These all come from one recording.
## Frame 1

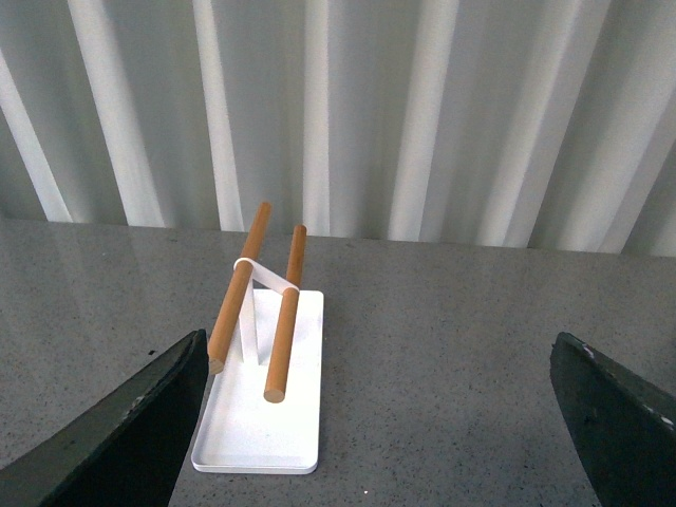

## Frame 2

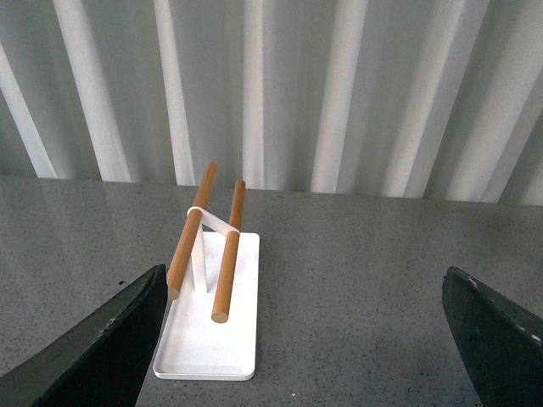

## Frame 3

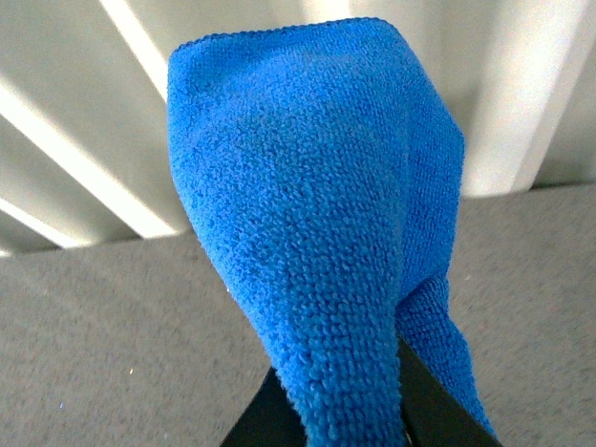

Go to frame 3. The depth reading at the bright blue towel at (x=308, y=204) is 7.8 cm.
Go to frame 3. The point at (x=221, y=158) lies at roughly 9.4 cm from the camera.
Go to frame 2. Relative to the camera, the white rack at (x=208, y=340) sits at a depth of 39.1 cm.
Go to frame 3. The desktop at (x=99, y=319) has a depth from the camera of 47.4 cm.
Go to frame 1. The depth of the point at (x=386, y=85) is 59.8 cm.
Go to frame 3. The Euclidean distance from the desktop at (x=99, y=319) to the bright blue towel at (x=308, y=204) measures 48.6 cm.
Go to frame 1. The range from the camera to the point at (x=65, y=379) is 42.8 cm.
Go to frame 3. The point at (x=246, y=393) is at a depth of 37.8 cm.
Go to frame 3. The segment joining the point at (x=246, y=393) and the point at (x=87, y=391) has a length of 19.2 cm.
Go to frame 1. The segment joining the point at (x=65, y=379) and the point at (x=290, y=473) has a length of 25.8 cm.
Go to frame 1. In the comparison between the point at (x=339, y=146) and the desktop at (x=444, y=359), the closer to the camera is the desktop at (x=444, y=359).
